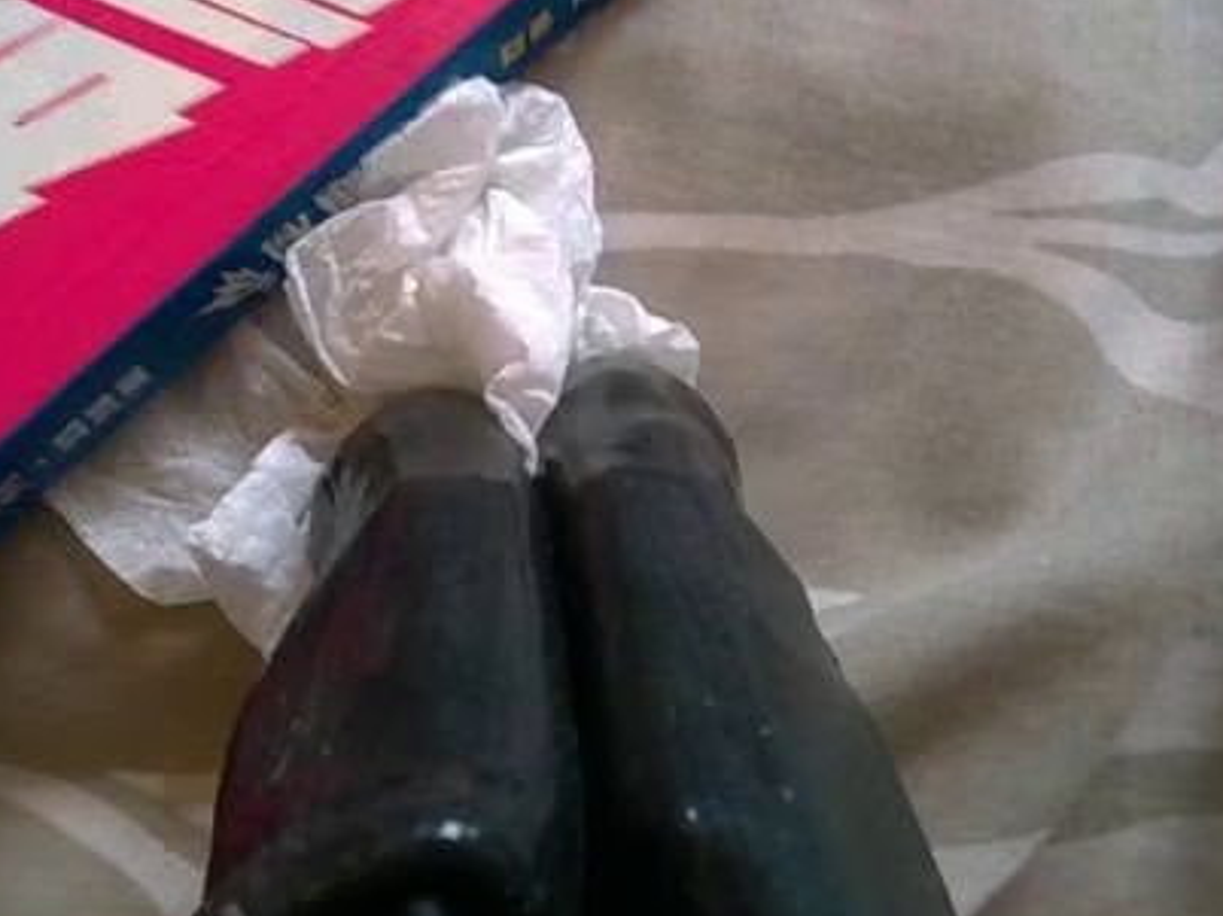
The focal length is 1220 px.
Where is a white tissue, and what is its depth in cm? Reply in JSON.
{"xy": [445, 278], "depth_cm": 10.3}
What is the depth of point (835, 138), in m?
0.109
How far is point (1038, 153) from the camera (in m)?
0.109
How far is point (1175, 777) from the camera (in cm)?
10.7
